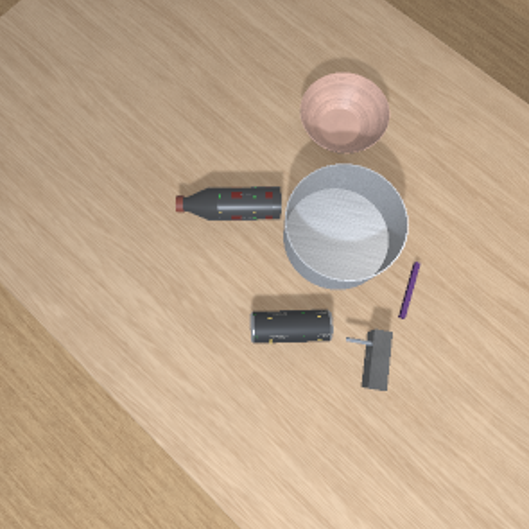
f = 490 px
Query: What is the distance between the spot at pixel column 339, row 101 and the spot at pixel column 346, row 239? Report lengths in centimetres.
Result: 27.2 centimetres
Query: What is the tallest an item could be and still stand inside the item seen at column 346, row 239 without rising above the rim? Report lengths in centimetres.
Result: 9.3 centimetres
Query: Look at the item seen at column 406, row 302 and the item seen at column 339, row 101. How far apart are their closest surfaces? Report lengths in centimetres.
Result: 21.6 centimetres
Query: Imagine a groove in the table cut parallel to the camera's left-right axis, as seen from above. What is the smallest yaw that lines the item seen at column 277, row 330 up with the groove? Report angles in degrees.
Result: 2°
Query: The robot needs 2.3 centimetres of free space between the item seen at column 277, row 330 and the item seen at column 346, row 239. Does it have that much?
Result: Yep
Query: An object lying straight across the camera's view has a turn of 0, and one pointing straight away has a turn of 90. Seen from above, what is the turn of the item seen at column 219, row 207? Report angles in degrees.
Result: 1°
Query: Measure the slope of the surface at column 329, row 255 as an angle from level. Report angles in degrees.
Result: 0°
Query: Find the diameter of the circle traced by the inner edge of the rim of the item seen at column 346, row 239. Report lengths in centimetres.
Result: 19.3 centimetres
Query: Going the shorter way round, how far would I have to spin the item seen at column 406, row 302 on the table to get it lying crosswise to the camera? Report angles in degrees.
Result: 71°
